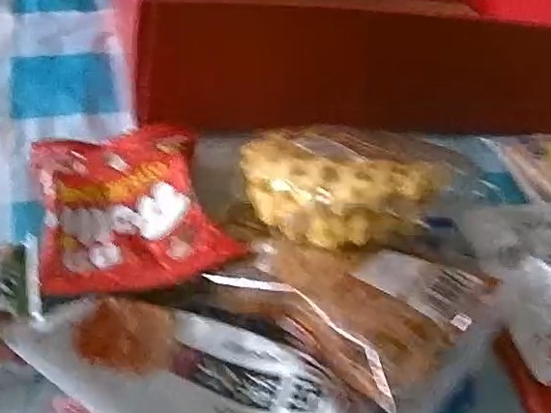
A vertical line starts at the photo's centre and slides sideways. To cross the red crisp bag seen at (122, 219) before reaching a side edge, which way should it slide, left or right?
left
In the camera's image, would moving the yellow waffle pack straight to the left head it toward the white packet seen at (249, 394)?
yes
If tape were laid horizontally from the left edge of the picture, which would it reach using less tape, the yellow waffle pack or the white packet seen at (249, 394)?
the white packet
Counting pixel rows from the top of the image, which of the white packet seen at (249, 394) or the yellow waffle pack has the higher row index?
the white packet
Which way, left or right, should you tell someone standing behind the camera and facing the same way to turn so the empty red box seen at (374, 54) is straight ahead?
right
